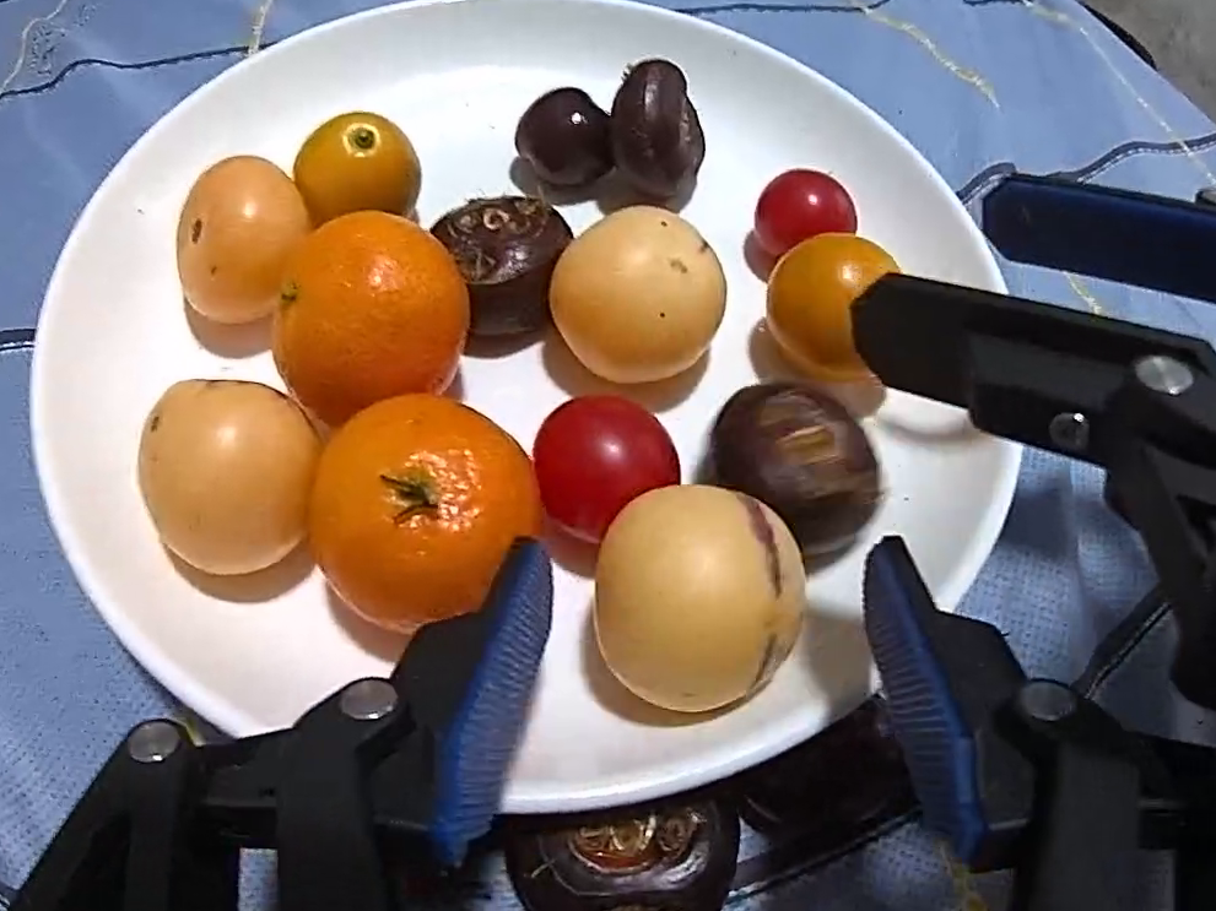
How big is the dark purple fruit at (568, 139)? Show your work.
True size: about 2.7 cm
Edges: (535, 173), (599, 109)
Size in the image = sqrt((599 - 535)^2 + (173 - 109)^2) = 91 px
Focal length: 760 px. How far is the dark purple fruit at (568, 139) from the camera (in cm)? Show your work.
Distance = focal length * true size / size in the image = 760 * 2.7 / 91 = 22.5 cm
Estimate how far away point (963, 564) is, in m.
0.143
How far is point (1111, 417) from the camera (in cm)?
8.0
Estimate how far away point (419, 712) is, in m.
0.076
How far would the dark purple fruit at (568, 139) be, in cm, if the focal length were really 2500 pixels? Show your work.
Distance = focal length * true size / size in the image = 2500 * 2.7 / 91 = 74.2 cm
